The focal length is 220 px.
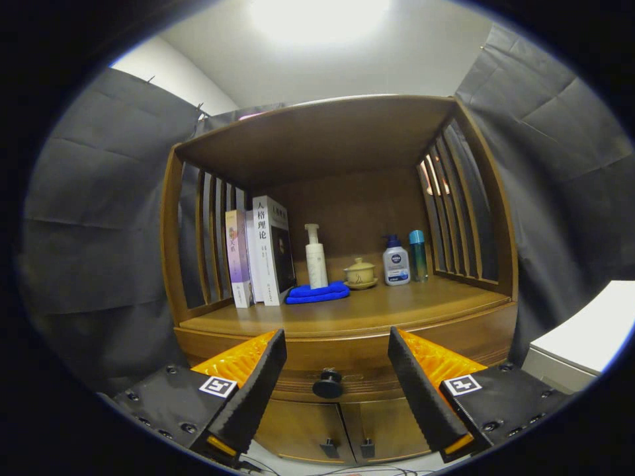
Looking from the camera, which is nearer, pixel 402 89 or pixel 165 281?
pixel 165 281

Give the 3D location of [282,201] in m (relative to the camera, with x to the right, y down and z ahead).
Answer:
(-0.110, -0.127, 0.651)

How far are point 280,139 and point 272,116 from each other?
0.079m

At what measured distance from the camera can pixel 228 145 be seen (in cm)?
38.4

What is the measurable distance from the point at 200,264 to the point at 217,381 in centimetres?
38.0

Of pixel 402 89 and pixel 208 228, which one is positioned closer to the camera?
pixel 208 228

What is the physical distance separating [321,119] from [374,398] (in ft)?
1.699

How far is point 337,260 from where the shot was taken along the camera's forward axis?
1.961 ft

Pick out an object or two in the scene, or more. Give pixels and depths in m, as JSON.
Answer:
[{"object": "drawer", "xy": [335, 377], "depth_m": 0.212}, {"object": "blue cloth", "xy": [317, 293], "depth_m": 0.432}, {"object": "countertop", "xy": [348, 311], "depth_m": 0.335}]

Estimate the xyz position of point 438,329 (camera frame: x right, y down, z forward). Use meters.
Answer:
(0.145, 0.128, 0.212)

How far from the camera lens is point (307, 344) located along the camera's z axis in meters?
0.237

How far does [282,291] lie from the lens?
453 millimetres

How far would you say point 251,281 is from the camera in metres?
0.458

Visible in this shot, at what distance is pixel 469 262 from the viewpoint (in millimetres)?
366

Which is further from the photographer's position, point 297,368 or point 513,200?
point 513,200

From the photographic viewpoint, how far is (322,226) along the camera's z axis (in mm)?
618

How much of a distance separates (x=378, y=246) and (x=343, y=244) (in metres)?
0.098

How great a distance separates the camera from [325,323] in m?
0.289
